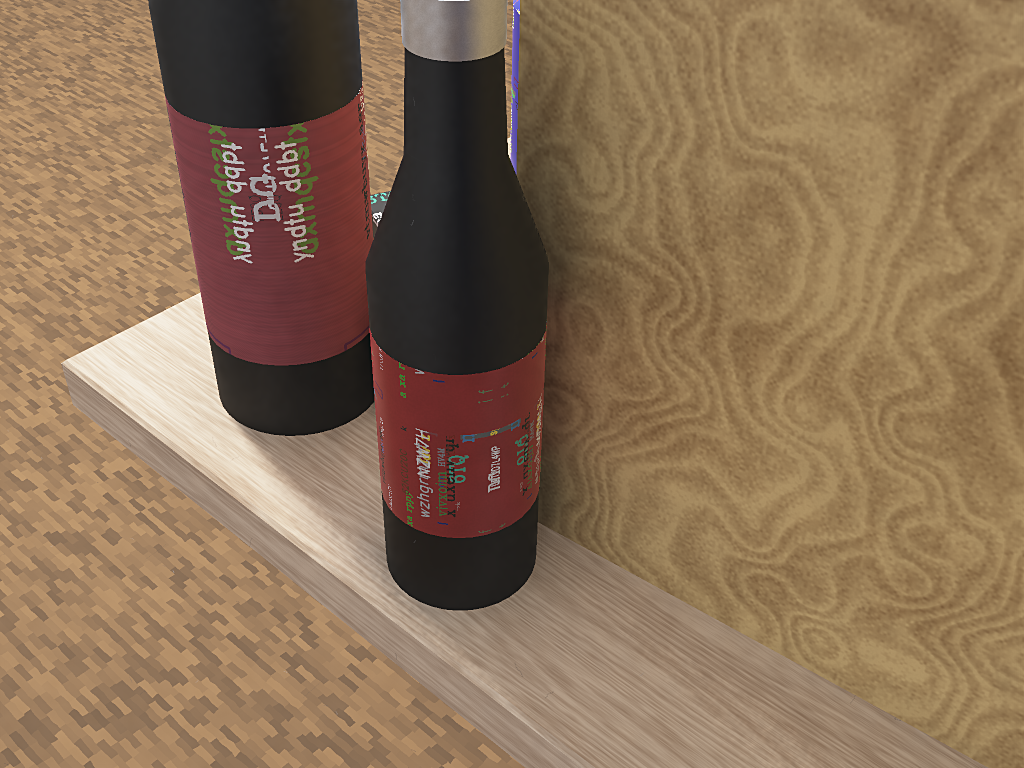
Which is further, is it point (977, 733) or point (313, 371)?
point (313, 371)

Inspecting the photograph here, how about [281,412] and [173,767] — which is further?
[173,767]

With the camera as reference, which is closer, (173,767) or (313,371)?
(313,371)

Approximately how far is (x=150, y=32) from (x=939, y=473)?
2.65m

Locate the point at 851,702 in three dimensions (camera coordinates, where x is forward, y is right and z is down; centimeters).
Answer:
(41.9, 12.1, 11.3)

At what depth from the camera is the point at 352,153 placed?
1.511ft

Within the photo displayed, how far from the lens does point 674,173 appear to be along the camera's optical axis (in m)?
0.35

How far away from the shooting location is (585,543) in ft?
1.55

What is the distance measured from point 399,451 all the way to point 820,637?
0.16 meters

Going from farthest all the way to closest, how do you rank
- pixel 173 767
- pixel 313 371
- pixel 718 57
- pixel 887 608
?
pixel 173 767 > pixel 313 371 > pixel 887 608 > pixel 718 57

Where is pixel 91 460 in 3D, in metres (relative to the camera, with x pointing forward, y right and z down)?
(1.573, -0.562, 0.102)

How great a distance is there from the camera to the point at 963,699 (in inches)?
15.37

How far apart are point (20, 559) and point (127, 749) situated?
1.079 feet

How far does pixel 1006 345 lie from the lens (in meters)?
0.32

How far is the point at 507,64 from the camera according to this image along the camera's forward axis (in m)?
2.58

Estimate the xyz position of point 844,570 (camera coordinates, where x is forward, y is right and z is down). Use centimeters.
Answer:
(39.4, 11.1, 6.2)

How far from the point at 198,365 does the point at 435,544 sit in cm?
19.4

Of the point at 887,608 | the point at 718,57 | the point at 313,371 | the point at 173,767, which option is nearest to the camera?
the point at 718,57

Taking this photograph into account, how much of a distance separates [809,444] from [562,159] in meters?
0.12

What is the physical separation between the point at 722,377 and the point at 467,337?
0.09 metres

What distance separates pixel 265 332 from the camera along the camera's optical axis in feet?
1.60

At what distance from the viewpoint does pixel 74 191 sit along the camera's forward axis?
212.1 cm

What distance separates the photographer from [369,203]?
19.33 inches
